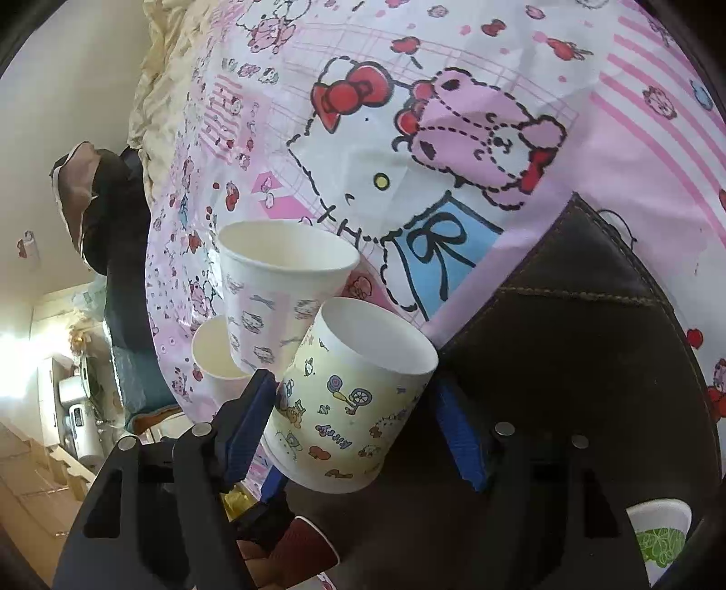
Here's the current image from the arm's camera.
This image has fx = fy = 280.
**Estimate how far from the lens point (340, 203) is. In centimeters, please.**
13.9 cm.

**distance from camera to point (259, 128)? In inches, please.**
6.8 in.

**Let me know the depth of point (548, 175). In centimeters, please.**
6.7 cm.

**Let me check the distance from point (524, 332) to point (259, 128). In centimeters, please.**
21.1 cm.

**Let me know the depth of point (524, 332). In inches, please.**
3.4 in.

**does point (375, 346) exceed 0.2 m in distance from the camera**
No.

